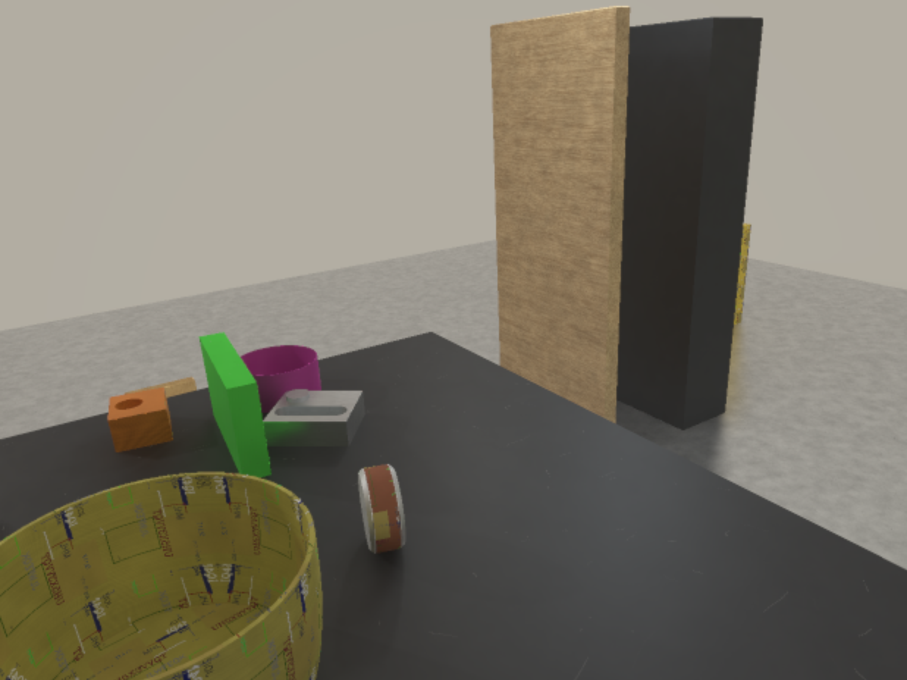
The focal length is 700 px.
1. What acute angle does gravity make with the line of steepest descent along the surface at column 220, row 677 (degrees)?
1 deg.
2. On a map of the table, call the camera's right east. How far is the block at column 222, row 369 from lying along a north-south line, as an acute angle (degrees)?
26 deg.
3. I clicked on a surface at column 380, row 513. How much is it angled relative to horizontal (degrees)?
64 deg.
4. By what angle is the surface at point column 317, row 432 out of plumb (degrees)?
0 deg.
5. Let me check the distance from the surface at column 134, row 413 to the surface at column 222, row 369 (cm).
17.0 cm.
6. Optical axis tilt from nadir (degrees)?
70 deg.
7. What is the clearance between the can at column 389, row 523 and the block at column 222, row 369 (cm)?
17.3 cm.
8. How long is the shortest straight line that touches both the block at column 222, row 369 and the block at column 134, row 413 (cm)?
5.9 cm.
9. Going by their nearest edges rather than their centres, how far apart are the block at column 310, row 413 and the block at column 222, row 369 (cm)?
1.1 cm.
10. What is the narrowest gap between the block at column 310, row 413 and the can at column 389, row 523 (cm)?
18.1 cm.
